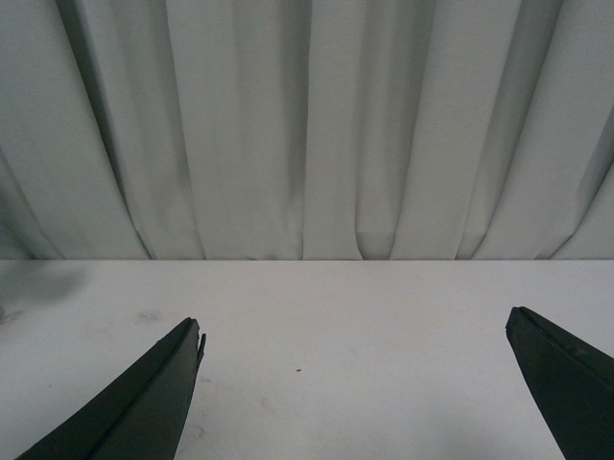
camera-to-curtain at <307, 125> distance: 41.9 cm.
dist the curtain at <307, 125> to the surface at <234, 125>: 8.2 cm.
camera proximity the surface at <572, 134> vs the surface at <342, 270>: The surface at <572, 134>.
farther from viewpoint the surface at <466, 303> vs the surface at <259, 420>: The surface at <466, 303>.
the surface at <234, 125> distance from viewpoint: 42.6 cm.
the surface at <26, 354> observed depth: 42.3 cm.
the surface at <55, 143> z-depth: 44.9 cm.
